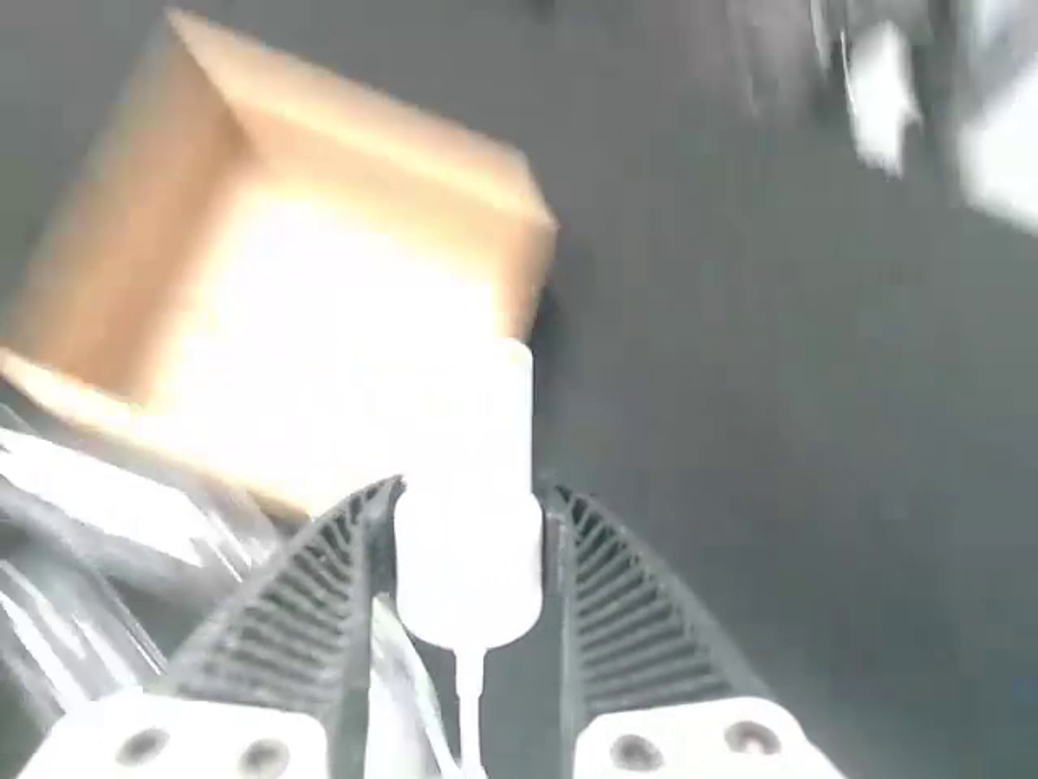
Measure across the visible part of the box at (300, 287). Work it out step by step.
True size ≈ 18.4 cm
Endpoints: (72, 193), (442, 346)
Size in pixels = √((442 - 72)² + (346 - 193)²) = 400 px
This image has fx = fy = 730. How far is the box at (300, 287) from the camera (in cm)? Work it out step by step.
Depth = focal length · true size / size in pixels = 730 · 18.4 / 400 = 33.6 cm
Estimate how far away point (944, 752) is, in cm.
29.7
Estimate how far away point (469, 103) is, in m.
0.38
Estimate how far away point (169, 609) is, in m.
0.28
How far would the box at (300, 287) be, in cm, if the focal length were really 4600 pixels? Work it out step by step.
Depth = focal length · true size / size in pixels = 4600 · 18.4 / 400 = 211.6 cm
